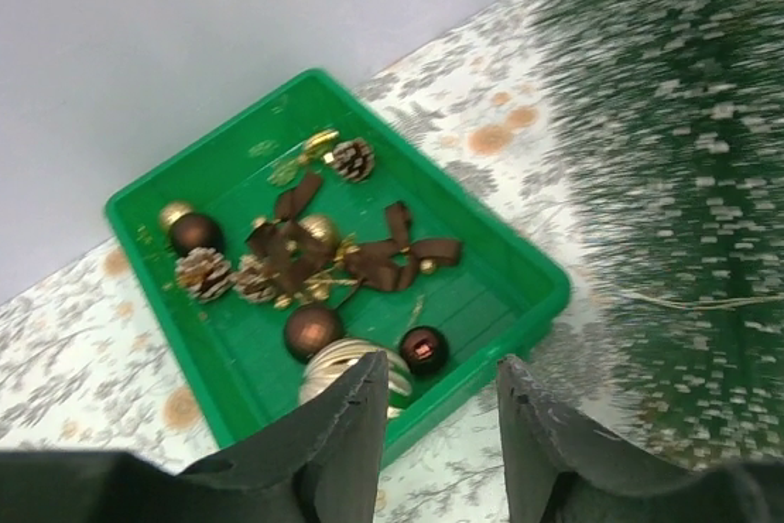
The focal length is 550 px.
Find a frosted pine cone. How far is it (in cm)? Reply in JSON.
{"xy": [205, 270], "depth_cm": 46.5}
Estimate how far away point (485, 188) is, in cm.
49.8
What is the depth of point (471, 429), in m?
0.386
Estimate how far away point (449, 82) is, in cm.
58.7
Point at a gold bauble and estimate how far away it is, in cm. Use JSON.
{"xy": [173, 209], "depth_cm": 51.8}
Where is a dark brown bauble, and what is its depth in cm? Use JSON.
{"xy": [314, 325], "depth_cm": 40.8}
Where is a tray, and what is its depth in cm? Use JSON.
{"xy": [493, 304], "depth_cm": 43.0}
